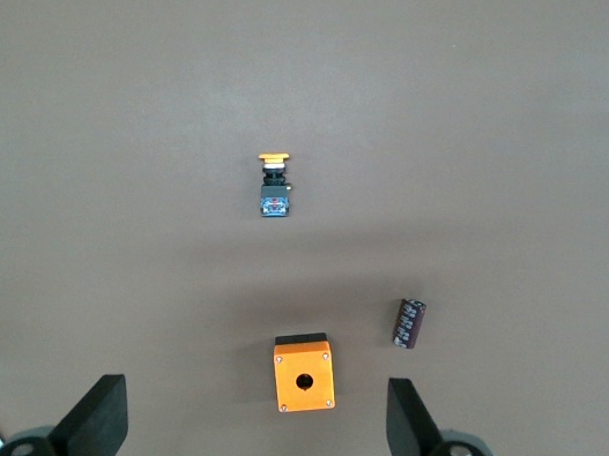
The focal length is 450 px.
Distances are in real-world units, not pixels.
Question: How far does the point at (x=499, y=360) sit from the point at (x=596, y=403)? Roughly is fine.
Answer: about 161mm

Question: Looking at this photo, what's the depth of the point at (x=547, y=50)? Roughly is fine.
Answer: about 581mm

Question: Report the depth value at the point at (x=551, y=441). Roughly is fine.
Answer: about 661mm

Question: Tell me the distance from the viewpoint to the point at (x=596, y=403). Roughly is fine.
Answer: about 655mm

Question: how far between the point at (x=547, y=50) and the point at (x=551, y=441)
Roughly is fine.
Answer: about 551mm

